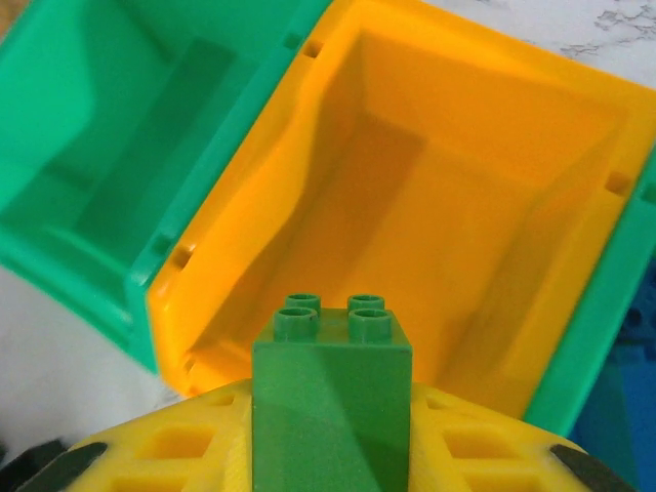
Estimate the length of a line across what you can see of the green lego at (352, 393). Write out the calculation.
Actual size ≈ 3.0 cm
Edge pixels: (251, 393), (410, 393)
Size in the image = 410 − 251 = 159 px
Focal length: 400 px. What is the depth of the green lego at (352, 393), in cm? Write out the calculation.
Depth = focal length × actual size / size in the image = 400 × 3.0 / 159 = 7.5 cm
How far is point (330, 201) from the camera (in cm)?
21.3
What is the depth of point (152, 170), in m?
0.234
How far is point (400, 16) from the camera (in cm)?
14.5
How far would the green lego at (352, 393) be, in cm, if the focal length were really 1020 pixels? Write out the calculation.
Depth = focal length × actual size / size in the image = 1020 × 3.0 / 159 = 19.2 cm
